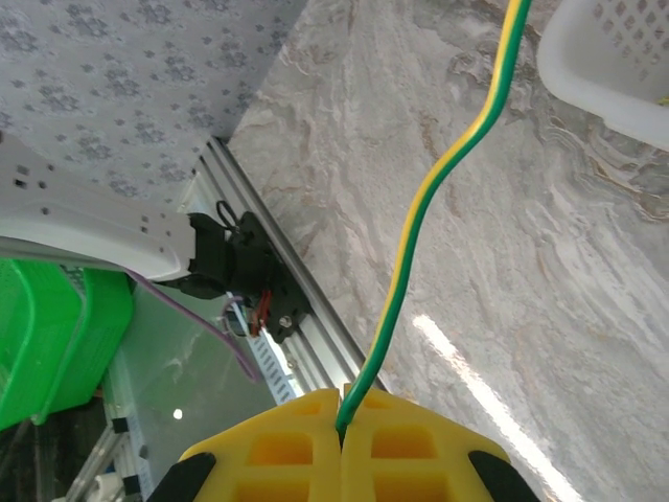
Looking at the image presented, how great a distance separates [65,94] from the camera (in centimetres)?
57.5

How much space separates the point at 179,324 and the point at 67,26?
1.493 feet

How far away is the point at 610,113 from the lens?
0.678 ft

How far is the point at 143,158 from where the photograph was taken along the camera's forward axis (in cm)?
69.2

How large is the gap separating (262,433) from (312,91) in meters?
0.54

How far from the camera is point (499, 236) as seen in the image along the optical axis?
1.127 feet

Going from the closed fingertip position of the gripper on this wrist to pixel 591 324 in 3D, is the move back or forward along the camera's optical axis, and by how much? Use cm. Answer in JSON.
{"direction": "forward", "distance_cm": 19.5}

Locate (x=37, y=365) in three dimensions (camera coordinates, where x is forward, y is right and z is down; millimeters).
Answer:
(717, -530, 202)

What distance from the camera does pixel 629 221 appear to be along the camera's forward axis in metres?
0.28

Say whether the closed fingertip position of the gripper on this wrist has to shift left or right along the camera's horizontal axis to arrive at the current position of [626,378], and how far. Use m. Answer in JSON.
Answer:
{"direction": "right", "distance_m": 0.193}

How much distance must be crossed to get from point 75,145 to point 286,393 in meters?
0.50

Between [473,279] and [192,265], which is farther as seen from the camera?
[192,265]

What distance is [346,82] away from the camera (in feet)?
1.66

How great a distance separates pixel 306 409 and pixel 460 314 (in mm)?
301

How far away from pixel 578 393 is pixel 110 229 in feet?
1.25

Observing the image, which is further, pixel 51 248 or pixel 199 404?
pixel 199 404

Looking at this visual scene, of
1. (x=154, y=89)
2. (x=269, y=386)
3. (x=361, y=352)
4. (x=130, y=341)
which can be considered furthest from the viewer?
(x=130, y=341)

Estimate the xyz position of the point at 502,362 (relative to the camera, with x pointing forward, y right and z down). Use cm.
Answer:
(32.5, 13.3, 8.9)

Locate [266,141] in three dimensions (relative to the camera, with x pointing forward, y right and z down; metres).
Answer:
(0.602, -0.103, -0.162)

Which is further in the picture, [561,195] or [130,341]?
[130,341]

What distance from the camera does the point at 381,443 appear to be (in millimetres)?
71

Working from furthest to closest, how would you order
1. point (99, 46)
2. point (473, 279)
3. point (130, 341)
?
1. point (130, 341)
2. point (99, 46)
3. point (473, 279)

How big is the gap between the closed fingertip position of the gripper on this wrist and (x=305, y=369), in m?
0.39

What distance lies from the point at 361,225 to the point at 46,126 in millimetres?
495

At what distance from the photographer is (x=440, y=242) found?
1.249 ft

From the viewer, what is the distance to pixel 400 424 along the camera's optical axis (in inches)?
2.82

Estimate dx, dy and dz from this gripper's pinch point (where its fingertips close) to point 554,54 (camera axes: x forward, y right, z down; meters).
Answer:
(0.137, 0.123, -0.147)
